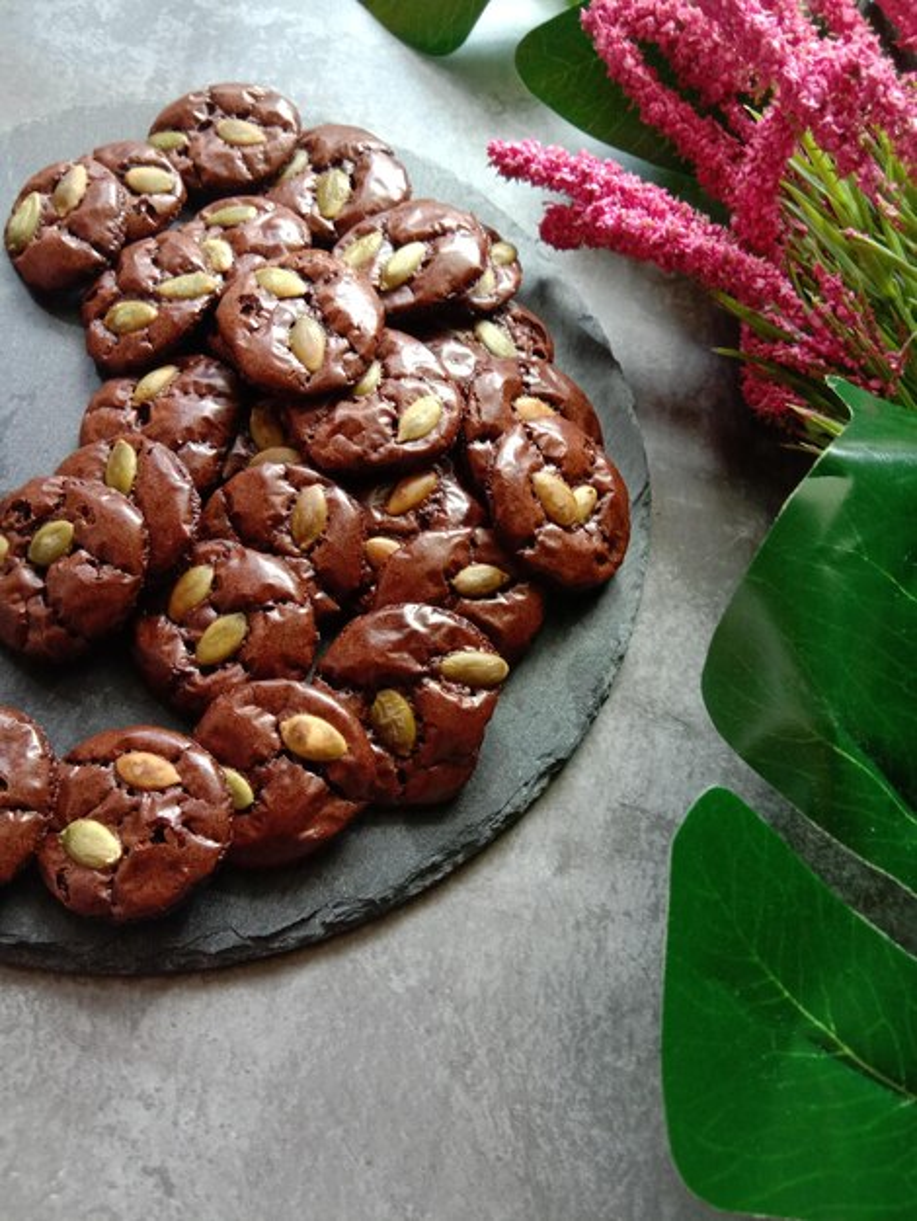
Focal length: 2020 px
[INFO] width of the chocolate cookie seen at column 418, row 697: 0.05 m
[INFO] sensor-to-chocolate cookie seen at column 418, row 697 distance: 0.50 m
